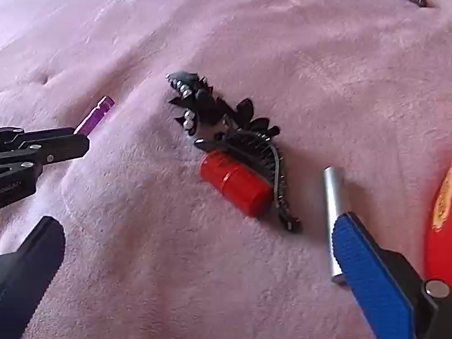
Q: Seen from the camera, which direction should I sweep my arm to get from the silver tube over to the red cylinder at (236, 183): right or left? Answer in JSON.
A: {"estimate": "left"}
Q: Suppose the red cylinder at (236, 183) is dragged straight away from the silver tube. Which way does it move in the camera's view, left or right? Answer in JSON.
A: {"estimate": "left"}
